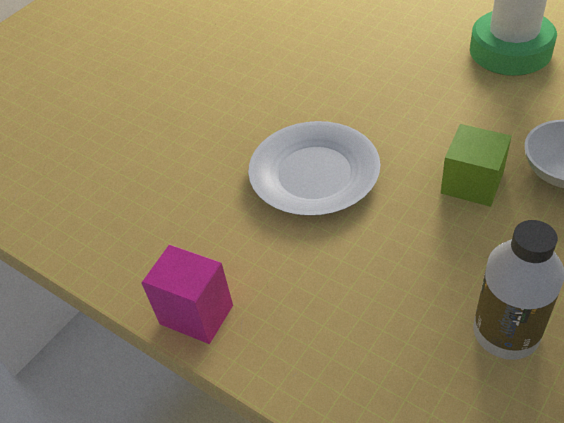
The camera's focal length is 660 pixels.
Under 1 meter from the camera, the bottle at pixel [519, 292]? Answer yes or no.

yes

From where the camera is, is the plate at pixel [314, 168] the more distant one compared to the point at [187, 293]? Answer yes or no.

yes

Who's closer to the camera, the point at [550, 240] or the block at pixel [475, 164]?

That would be the point at [550, 240].

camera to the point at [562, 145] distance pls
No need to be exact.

0.70 meters or so.

